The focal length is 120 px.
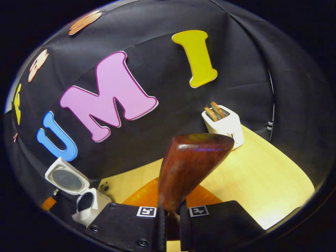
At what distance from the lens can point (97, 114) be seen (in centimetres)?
39.4

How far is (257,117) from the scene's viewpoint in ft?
1.63

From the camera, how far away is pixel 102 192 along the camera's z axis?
595 millimetres

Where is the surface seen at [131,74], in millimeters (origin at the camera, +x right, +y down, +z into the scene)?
(-132, -212, 349)

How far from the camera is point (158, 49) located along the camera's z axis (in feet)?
1.04

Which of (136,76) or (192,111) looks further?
(192,111)

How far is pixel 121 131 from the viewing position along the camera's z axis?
47.3 centimetres

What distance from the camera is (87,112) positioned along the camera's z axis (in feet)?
1.24

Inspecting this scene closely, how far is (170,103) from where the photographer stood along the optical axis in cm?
46.3

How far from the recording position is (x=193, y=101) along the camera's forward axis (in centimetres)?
48.5

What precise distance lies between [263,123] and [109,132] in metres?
0.84

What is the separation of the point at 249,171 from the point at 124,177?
721 millimetres

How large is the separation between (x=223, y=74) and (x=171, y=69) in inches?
9.90

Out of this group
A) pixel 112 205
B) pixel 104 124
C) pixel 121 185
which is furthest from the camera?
pixel 121 185

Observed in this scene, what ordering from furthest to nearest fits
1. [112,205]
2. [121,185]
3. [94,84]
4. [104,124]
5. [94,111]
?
[121,185], [104,124], [94,111], [94,84], [112,205]

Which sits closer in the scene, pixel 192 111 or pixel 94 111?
pixel 94 111

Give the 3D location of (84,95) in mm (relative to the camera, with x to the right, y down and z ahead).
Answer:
(-330, -139, 337)

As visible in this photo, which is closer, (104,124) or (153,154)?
(104,124)

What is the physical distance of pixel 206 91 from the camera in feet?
1.55

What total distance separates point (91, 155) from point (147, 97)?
475 mm

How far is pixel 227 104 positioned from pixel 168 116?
0.33 m

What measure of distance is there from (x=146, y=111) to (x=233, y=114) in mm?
357

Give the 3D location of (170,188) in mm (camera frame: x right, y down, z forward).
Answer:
(2, 47, 64)
